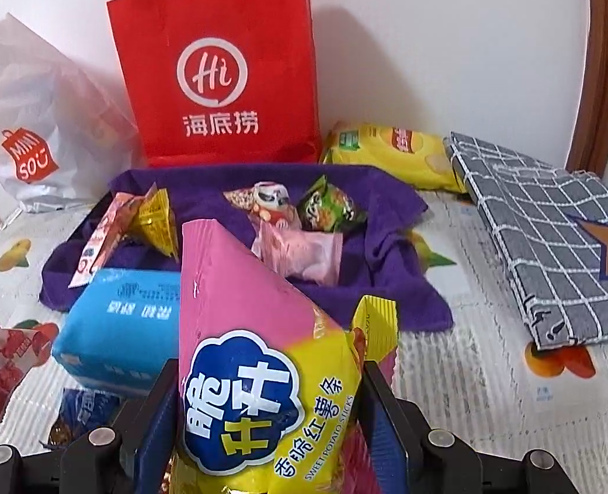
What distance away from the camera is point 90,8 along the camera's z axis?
39.5cm

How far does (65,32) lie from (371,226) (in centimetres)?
56.2

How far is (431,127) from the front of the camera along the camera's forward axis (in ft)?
1.664

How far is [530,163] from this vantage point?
0.458 metres

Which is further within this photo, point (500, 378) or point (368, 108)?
point (368, 108)

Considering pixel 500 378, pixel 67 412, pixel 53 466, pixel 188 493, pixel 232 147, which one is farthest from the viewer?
pixel 232 147

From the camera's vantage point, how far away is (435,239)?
14.13 inches

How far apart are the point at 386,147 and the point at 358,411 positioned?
1.296 feet

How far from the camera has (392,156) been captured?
17.11 inches

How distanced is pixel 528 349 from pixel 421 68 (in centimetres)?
39.8

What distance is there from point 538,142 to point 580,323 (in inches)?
15.27

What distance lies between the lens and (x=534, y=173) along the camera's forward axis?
1.456ft

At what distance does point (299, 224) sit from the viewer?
1.079ft

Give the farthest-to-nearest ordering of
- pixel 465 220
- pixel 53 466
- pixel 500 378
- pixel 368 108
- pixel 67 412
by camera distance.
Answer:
pixel 368 108, pixel 465 220, pixel 500 378, pixel 67 412, pixel 53 466

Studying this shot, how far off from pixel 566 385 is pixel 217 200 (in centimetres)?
41.5

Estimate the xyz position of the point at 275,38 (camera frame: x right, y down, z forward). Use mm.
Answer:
(-25, -220, 332)

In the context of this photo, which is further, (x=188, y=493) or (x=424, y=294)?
(x=424, y=294)

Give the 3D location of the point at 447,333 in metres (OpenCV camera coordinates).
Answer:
(0.118, 0.068, 0.271)

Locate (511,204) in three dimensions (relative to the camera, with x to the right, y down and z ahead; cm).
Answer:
(23.7, -5.2, 36.0)

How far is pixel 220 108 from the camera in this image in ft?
1.285

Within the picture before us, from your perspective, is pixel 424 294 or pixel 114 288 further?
pixel 424 294

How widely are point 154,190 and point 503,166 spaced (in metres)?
0.460

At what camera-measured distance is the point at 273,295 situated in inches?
3.94
